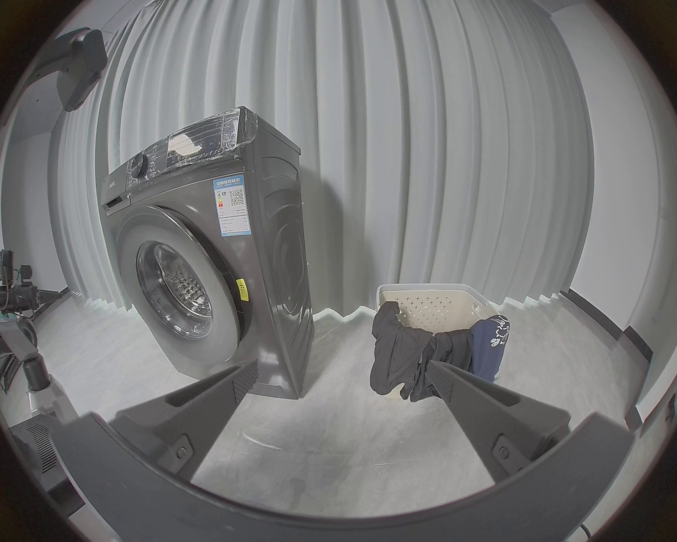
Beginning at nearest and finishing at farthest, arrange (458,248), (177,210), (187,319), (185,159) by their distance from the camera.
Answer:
(185,159)
(177,210)
(187,319)
(458,248)

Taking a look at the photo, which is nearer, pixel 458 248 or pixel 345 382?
pixel 345 382

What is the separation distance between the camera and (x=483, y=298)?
53.0cm

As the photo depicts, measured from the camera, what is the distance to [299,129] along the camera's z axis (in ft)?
2.212

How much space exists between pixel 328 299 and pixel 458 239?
797 millimetres

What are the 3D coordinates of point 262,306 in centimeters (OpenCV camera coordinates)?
(-17.1, 8.0, 39.0)

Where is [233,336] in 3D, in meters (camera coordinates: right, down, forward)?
(-0.244, 0.153, 0.377)

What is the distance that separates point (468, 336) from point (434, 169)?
70.7cm

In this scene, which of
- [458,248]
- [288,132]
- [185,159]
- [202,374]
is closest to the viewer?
[185,159]

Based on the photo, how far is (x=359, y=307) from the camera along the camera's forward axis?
111.0cm

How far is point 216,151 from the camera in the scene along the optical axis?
0.249m

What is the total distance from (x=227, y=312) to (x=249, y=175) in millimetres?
275

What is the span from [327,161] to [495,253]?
3.665 feet

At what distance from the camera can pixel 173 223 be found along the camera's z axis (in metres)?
0.272

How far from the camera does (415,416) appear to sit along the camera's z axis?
0.500 m

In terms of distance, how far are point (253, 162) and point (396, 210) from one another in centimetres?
66.1

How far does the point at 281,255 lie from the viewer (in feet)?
1.494

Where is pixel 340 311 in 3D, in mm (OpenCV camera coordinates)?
(12, 234, 1057)

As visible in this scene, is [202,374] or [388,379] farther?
[202,374]

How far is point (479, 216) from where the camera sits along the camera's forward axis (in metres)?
0.835

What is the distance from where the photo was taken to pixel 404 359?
39.6 centimetres

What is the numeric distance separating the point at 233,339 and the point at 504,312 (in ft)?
4.791
